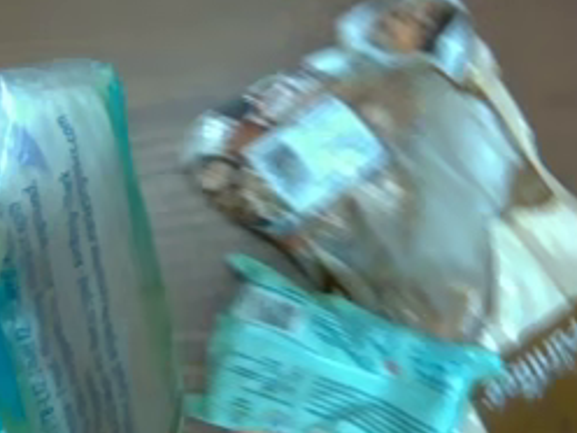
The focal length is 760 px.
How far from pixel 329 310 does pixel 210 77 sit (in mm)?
135

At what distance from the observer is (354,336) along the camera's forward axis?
338 mm

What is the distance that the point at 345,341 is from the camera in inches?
13.35

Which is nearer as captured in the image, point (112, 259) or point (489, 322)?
point (112, 259)

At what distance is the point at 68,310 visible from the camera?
75mm

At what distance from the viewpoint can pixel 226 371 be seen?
34.4cm

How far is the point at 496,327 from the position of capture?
358 mm

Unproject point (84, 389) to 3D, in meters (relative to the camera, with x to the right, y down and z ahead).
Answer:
(-0.022, 0.019, 0.078)

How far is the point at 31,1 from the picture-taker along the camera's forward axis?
0.382 metres

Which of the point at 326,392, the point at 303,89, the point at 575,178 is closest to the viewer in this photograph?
the point at 326,392

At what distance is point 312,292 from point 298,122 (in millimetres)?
85

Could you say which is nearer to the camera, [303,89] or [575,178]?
[303,89]

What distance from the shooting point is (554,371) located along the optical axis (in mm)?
367

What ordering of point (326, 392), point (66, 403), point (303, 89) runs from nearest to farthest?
point (66, 403) < point (326, 392) < point (303, 89)

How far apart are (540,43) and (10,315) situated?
0.383 m

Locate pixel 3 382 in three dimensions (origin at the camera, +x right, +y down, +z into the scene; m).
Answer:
(-0.029, 0.017, 0.072)

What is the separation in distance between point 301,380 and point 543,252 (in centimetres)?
12.3

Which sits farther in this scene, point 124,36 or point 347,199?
point 124,36

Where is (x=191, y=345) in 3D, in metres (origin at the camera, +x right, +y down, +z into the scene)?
(-0.049, 0.065, 0.377)

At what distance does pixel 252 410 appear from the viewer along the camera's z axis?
0.338m

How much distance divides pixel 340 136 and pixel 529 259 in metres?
0.101

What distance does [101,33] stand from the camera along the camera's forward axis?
15.17 inches

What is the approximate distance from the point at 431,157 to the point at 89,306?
0.985 feet
